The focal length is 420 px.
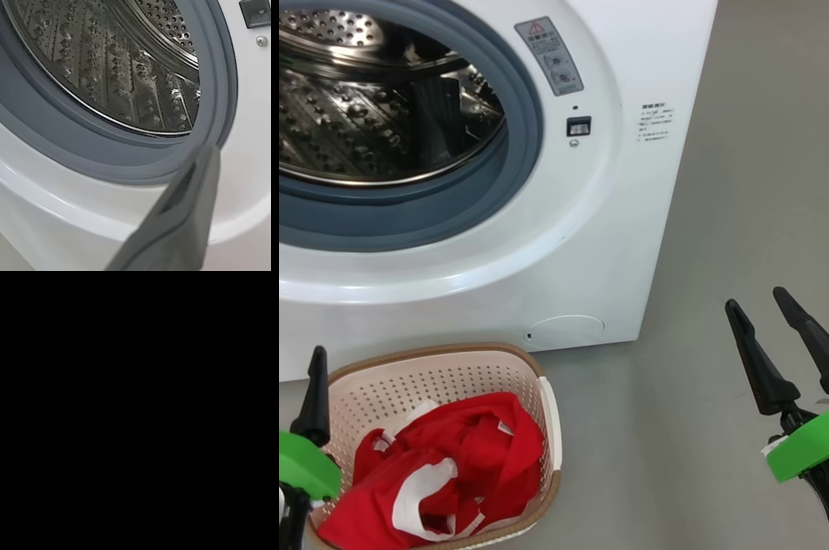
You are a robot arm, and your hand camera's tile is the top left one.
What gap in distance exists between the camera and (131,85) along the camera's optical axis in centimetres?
70.5

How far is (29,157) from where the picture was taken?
54.8 centimetres

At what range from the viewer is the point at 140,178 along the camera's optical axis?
1.521 feet

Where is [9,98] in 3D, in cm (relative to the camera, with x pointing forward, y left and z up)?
(51.6, 12.7, 4.1)

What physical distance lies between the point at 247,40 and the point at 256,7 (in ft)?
0.095

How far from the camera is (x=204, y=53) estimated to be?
0.313m

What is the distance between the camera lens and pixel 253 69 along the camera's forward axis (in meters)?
0.303

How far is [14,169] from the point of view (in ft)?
1.890

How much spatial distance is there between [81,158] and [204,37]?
23.9 centimetres

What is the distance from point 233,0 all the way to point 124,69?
445 millimetres

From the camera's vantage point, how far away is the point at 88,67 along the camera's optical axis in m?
0.671

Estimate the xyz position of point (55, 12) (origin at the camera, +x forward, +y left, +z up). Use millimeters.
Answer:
(644, 108, 173)

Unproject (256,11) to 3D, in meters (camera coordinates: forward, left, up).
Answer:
(0.271, -0.077, 0.083)

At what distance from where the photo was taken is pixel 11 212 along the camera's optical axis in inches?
24.25

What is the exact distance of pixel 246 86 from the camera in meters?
0.317

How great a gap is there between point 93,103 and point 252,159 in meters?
0.266

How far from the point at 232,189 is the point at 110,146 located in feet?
0.554
